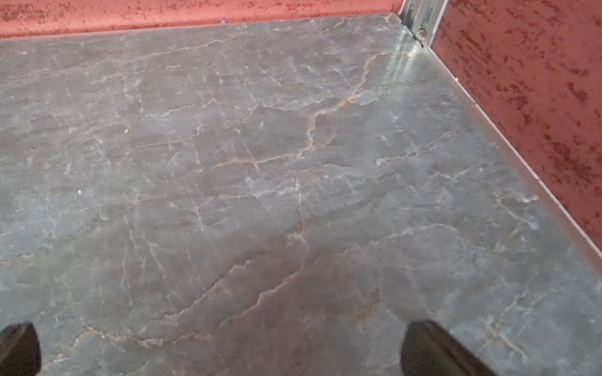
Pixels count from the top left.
Q: Which sits in front relative to the camera, the surface at (68, 45) or the surface at (217, 314)?
A: The surface at (217, 314).
Q: Which sits in front relative to the camera, the surface at (293, 135) or the surface at (271, 4)?
A: The surface at (293, 135).
Q: Which sits in front relative to the camera, the surface at (542, 120) or the surface at (262, 149)?
A: The surface at (262, 149).
Q: I want to know how far the surface at (12, 55) is from the camera.
A: 13.3 inches.
